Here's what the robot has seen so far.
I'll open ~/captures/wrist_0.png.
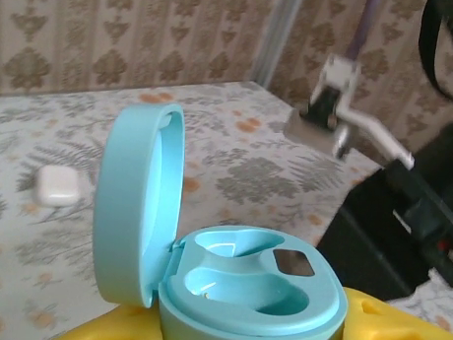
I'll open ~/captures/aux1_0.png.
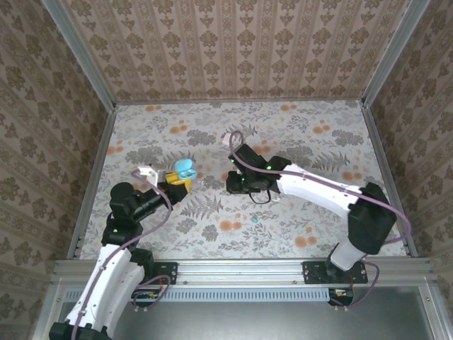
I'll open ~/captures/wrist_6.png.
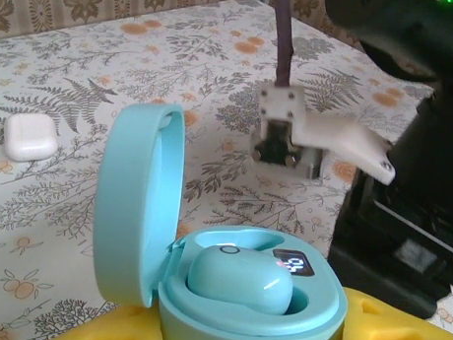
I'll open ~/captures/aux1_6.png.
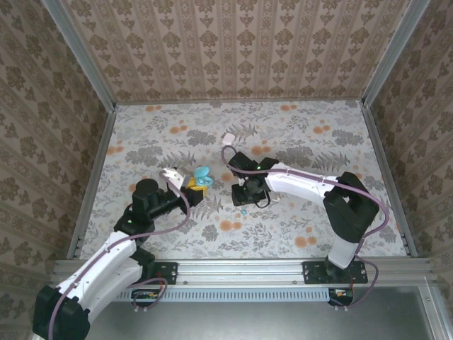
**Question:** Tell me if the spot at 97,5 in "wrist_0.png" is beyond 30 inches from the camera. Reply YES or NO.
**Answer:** NO

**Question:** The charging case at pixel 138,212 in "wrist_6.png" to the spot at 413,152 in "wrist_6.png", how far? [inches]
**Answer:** 6.3 inches or so.

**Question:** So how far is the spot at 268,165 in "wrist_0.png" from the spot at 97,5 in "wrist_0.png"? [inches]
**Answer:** The distance is about 14.8 inches.

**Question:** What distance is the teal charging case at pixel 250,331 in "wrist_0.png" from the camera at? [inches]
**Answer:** 2.5 inches from the camera.

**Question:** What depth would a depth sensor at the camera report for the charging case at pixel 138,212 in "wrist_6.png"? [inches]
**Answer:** It's roughly 2.3 inches from the lens.

